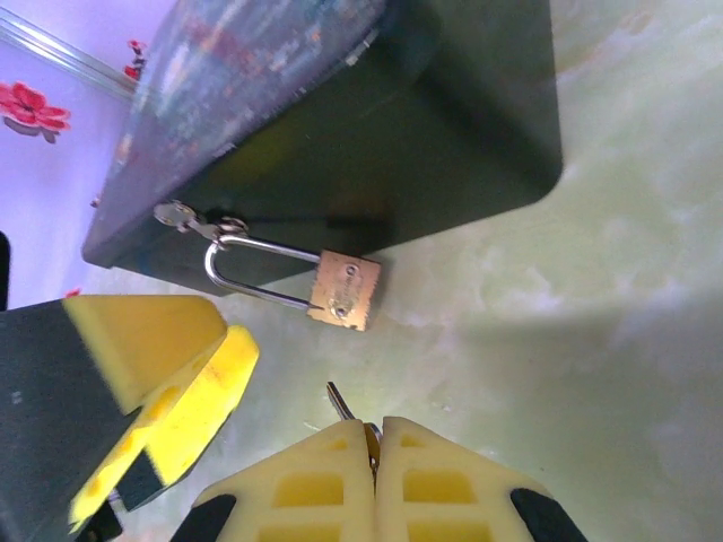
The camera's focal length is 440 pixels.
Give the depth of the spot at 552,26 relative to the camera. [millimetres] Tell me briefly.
166 mm, roughly.

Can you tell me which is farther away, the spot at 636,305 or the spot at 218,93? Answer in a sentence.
The spot at 218,93 is further.

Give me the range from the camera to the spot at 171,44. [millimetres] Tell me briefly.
Somewhere near 247 mm.

